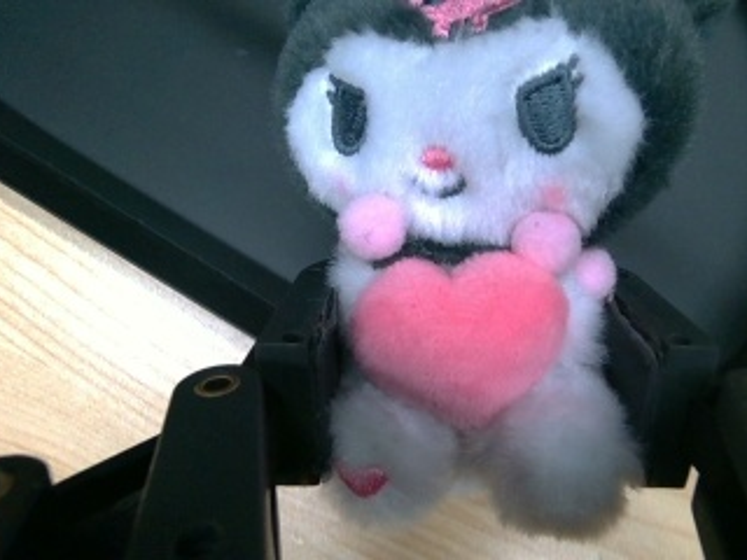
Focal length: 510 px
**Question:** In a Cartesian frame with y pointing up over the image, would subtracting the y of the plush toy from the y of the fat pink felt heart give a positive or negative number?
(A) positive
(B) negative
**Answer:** B

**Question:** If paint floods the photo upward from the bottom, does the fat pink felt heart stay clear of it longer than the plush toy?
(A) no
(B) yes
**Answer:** A

